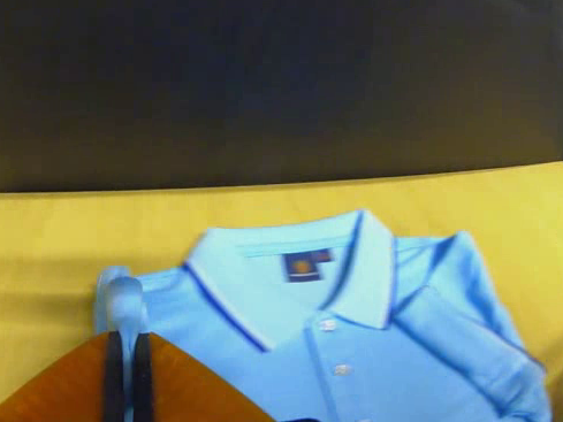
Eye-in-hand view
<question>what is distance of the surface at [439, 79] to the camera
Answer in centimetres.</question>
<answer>27.4 centimetres or so.</answer>
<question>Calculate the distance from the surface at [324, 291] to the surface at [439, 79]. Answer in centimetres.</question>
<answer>Roughly 20.9 centimetres in a straight line.</answer>
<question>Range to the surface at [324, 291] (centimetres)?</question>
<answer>It's about 27.1 centimetres away.</answer>
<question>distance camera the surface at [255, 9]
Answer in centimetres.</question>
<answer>The depth is 18.2 centimetres.</answer>
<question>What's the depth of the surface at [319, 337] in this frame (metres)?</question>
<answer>Estimated at 0.232 metres.</answer>
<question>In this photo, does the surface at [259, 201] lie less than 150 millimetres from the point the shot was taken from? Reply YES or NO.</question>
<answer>NO</answer>
